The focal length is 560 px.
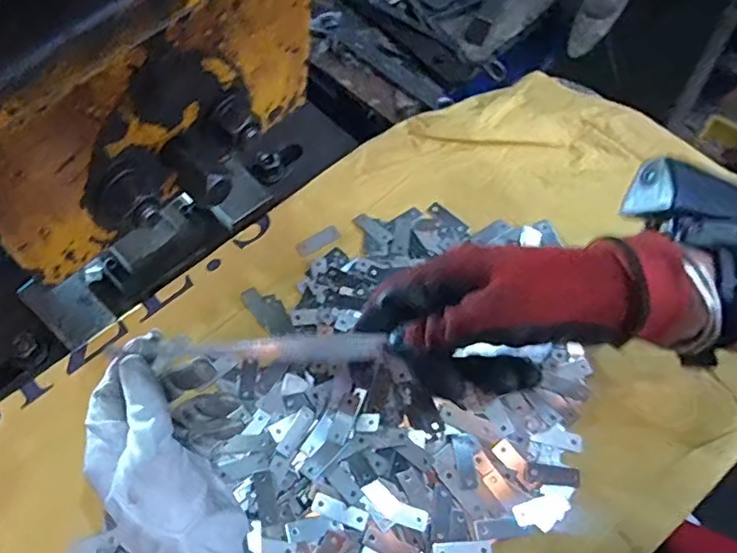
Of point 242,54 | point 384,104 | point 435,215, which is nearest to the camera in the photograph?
point 242,54

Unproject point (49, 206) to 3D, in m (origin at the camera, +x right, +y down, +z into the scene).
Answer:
(-0.128, -0.028, 0.214)

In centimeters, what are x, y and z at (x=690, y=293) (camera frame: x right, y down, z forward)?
(14.5, 1.1, 29.1)

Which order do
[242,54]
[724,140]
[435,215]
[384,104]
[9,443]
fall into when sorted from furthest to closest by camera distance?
[724,140]
[384,104]
[435,215]
[9,443]
[242,54]

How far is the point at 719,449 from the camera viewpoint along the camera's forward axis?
392 mm

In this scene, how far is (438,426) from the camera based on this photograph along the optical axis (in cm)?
37.2

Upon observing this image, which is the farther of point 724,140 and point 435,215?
point 724,140

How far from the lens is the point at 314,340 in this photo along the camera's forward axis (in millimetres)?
396

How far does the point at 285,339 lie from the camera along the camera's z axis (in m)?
0.395

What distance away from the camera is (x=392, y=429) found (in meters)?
0.366

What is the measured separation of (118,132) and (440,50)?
0.704 m

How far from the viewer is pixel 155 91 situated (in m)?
0.226

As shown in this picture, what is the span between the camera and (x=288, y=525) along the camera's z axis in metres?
0.325

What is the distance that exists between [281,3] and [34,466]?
1.010 ft

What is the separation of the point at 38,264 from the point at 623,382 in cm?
37.4

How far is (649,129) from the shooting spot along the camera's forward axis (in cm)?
51.1

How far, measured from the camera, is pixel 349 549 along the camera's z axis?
32.9 centimetres

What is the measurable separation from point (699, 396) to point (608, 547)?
12.7 cm

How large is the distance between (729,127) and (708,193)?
1201 millimetres

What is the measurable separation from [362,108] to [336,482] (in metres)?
0.594

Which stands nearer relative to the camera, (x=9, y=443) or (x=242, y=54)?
(x=242, y=54)

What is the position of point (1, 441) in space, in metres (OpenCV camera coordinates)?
(-0.242, 0.107, 0.328)
